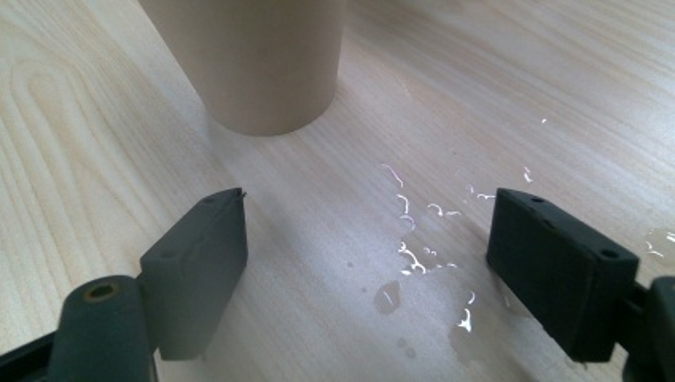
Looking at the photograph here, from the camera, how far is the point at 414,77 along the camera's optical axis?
14.1 cm

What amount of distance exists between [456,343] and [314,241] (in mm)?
49

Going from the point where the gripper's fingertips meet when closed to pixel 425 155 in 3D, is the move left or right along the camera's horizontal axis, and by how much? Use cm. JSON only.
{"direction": "right", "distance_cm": 2.3}

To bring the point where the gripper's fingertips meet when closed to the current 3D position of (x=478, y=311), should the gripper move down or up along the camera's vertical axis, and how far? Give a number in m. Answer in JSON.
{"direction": "down", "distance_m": 0.027}

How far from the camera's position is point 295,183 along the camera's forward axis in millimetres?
117

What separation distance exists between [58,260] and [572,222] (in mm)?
138

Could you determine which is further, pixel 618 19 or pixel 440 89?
pixel 618 19

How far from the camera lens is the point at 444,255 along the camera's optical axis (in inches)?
4.12

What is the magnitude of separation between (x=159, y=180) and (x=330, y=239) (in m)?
0.062

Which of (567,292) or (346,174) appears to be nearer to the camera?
(567,292)

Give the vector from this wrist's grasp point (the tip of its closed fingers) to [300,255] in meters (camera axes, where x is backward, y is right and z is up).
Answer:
(0.007, -0.020, -0.013)

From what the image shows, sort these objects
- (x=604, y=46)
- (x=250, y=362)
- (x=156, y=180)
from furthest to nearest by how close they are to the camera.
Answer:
(x=604, y=46)
(x=156, y=180)
(x=250, y=362)

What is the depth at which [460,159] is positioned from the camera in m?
0.121

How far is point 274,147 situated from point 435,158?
2.25 inches

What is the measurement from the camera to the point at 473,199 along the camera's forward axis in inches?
4.48

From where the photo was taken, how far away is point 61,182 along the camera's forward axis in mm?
118

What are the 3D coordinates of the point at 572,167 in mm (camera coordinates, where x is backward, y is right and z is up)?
(-119, 82, 8)

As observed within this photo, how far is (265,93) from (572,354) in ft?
0.326

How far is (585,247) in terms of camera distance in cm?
6.2

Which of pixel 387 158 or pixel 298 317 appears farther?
pixel 387 158

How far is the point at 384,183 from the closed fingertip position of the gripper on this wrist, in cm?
1.2

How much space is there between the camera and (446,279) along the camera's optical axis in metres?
0.101

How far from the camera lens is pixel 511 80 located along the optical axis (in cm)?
14.0

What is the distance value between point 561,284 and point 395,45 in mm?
119

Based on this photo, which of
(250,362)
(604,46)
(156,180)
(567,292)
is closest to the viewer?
(567,292)

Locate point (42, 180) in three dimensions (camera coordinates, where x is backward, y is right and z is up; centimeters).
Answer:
(-11.8, -10.2, 0.3)

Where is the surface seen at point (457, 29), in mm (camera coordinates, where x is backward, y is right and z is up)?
(-156, 55, 73)
